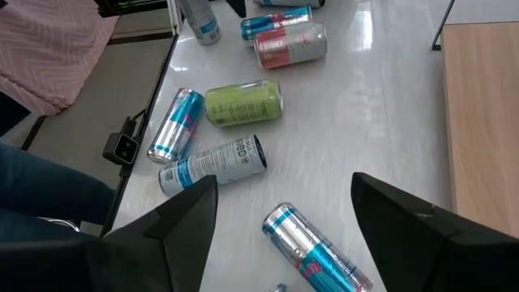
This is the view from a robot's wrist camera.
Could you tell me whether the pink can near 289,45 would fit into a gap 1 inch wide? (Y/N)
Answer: N
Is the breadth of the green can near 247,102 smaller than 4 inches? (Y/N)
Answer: Y
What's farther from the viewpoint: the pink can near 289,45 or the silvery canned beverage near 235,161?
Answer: The pink can
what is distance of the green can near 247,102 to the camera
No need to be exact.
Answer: 16 inches
